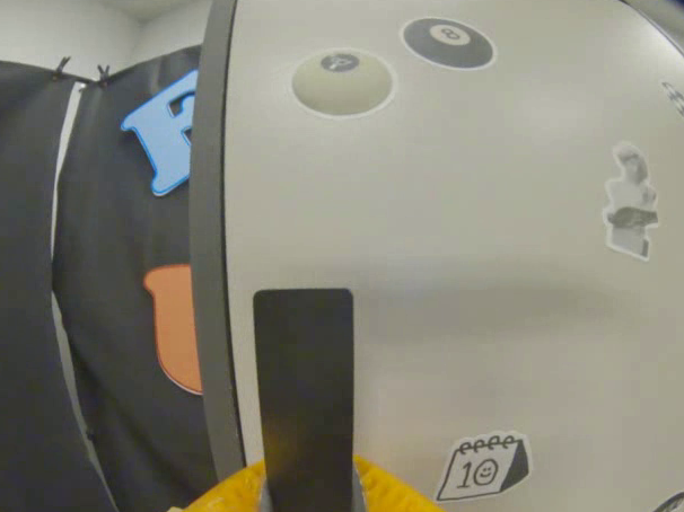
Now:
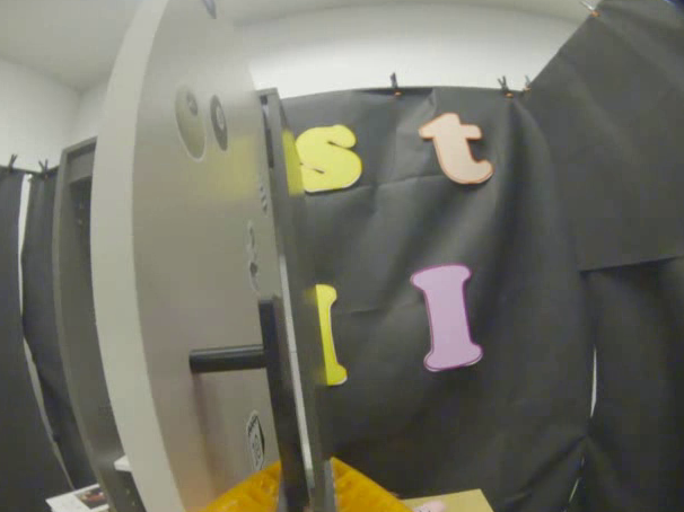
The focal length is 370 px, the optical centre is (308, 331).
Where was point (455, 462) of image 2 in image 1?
hidden
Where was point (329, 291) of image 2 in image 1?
hidden
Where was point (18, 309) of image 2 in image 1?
[48, 253]
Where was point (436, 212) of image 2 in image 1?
hidden
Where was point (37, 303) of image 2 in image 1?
[73, 247]
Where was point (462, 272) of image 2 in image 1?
hidden
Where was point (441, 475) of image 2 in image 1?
hidden
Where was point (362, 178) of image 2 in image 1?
hidden
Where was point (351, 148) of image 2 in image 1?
hidden
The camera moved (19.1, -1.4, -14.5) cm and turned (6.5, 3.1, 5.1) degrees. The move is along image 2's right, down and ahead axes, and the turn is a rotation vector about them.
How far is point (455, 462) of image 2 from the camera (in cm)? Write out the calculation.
Same point in image 1: hidden, so can't triangulate
Depth by eye ≈ 94.5 cm
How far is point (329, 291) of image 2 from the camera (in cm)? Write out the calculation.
Same point in image 1: hidden, so can't triangulate
Depth by eye ≈ 97.8 cm
